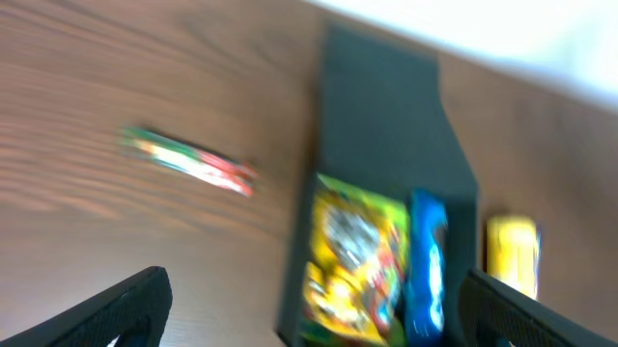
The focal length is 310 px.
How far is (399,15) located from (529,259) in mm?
389

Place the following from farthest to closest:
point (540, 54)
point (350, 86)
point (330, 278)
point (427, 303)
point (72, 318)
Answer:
1. point (540, 54)
2. point (350, 86)
3. point (427, 303)
4. point (330, 278)
5. point (72, 318)

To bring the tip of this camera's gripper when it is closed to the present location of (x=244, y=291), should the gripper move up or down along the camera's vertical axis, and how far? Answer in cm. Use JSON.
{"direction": "down", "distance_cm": 9.4}

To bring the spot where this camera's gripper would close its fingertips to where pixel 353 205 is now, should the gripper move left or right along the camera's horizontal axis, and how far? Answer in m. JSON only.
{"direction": "right", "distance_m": 0.048}

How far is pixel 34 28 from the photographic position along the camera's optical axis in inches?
13.25

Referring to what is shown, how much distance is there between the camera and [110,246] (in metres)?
0.312

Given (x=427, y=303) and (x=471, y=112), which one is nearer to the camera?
(x=427, y=303)

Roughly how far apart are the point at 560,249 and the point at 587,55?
331 mm

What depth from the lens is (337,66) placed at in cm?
43.8

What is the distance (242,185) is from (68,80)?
0.218m

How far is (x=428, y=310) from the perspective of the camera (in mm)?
347

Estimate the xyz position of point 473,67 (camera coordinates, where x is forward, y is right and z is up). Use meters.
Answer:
(0.519, 0.270, 0.177)

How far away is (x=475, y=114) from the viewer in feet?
1.632

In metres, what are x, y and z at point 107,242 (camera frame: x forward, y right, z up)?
(0.312, -0.205, -0.069)

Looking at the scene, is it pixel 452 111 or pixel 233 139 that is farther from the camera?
pixel 452 111

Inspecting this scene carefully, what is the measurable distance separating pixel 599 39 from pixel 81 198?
756mm

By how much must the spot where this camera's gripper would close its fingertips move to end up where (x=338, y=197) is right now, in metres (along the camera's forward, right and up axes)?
(0.254, 0.030, 0.008)

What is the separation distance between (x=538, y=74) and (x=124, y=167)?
677 mm

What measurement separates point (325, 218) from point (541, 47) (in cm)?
48.3

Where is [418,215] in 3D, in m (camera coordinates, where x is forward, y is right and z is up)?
(0.378, 0.129, -0.050)

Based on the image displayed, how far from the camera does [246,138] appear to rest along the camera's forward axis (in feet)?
1.239

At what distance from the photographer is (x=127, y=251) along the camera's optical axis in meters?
0.316

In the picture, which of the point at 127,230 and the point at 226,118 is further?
the point at 226,118

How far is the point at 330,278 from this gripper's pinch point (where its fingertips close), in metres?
0.229

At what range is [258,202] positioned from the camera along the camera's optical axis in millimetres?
365

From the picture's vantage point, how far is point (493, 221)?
462 mm

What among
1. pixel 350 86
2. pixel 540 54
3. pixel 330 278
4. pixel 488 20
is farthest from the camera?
pixel 540 54
